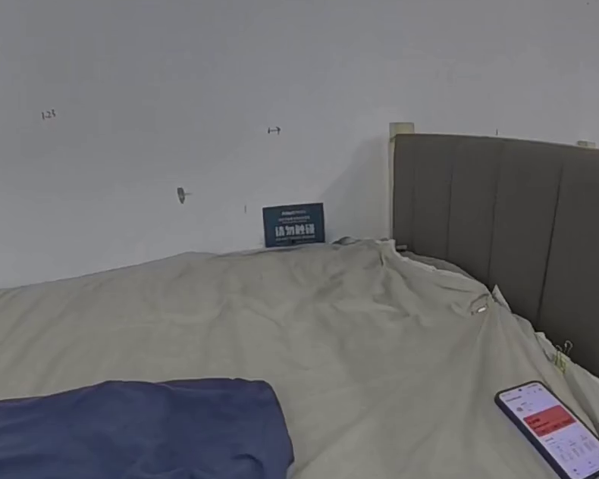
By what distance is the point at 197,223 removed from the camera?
3.931 feet

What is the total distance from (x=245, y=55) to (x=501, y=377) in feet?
3.283

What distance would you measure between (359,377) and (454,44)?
3.789ft

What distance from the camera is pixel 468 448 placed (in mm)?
409

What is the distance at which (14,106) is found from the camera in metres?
0.999

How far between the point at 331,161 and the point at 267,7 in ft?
1.557

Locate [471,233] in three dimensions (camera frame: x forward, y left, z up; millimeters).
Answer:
(812, -336, 23)

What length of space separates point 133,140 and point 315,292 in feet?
2.207

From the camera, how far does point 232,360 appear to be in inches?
23.58

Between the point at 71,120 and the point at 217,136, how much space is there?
40.7cm

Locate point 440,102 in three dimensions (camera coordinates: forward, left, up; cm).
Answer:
(128.7, -44.2, 43.3)

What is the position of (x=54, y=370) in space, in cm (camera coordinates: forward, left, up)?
(56.6, 37.7, -19.3)

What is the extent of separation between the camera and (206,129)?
3.781 ft

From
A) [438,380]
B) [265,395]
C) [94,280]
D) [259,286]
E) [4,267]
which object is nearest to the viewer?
[265,395]

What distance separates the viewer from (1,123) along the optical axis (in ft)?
3.277

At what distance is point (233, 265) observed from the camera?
40.52 inches

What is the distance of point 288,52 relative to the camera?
115.8cm

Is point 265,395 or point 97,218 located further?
point 97,218

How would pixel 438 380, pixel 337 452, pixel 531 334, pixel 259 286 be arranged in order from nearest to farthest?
1. pixel 337 452
2. pixel 438 380
3. pixel 531 334
4. pixel 259 286

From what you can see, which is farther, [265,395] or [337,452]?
[265,395]

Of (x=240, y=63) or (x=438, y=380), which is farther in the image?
(x=240, y=63)

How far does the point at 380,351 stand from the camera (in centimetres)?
60.4

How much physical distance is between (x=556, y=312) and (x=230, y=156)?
893 mm
